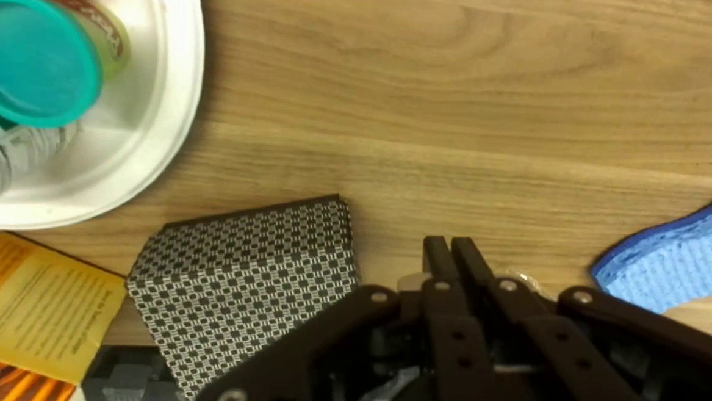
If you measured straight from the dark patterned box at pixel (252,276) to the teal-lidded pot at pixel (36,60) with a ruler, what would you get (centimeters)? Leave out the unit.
12.6
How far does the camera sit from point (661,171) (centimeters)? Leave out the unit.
29.0
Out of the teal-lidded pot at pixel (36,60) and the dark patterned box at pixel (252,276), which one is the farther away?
dark patterned box
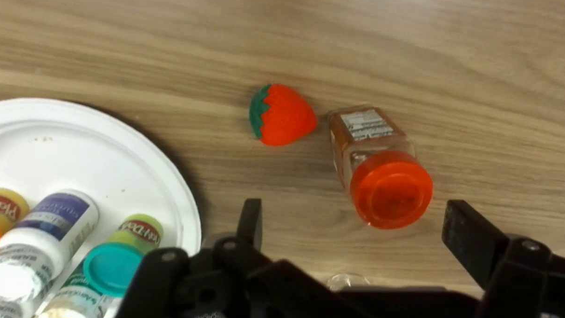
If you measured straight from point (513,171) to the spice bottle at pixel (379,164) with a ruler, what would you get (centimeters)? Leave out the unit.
19.9
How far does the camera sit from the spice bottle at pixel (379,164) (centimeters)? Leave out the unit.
18.4
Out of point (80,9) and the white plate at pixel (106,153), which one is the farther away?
white plate at pixel (106,153)
